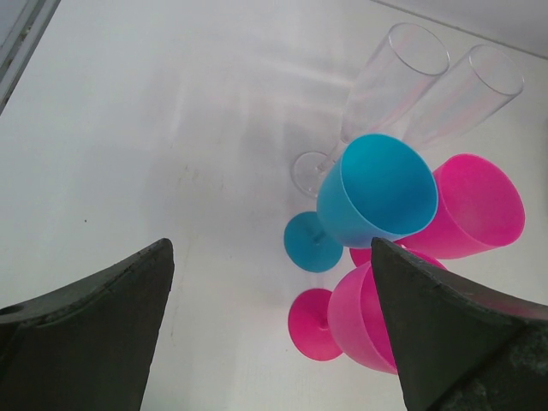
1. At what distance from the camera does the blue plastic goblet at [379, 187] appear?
I'd say 30.1 cm.
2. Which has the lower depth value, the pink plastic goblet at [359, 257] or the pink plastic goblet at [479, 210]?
the pink plastic goblet at [479, 210]
